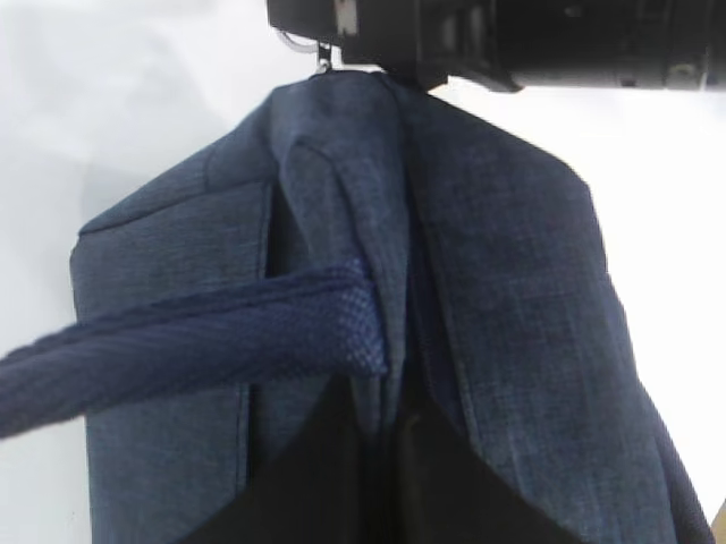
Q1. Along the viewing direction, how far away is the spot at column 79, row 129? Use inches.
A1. 9.8 inches

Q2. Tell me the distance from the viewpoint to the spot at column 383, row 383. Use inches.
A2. 3.8 inches

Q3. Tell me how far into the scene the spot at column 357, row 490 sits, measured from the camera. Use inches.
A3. 2.9 inches

